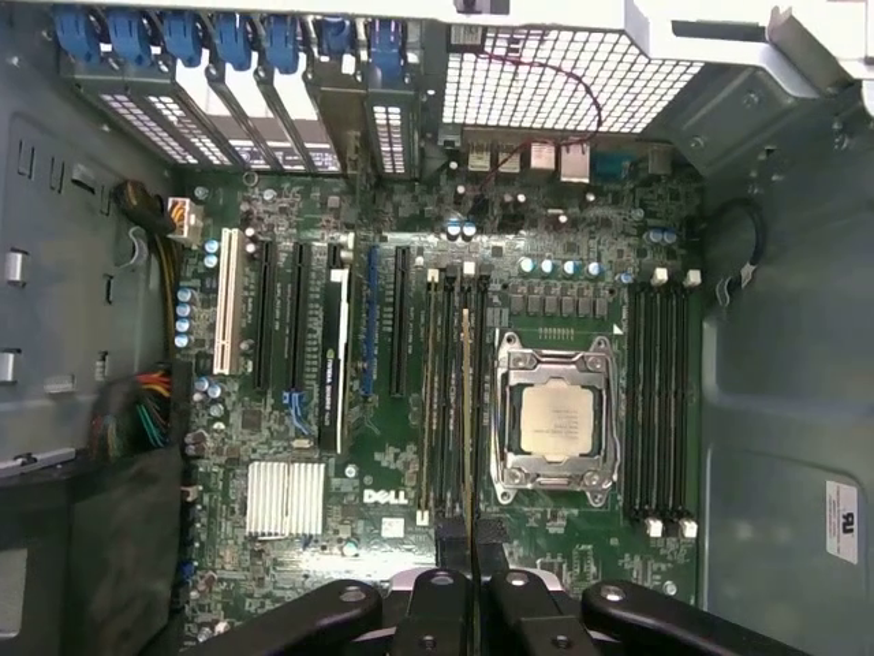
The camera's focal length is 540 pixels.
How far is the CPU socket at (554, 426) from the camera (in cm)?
32.0
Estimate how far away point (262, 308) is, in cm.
32.0
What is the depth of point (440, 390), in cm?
32.6
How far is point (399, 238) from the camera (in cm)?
33.3
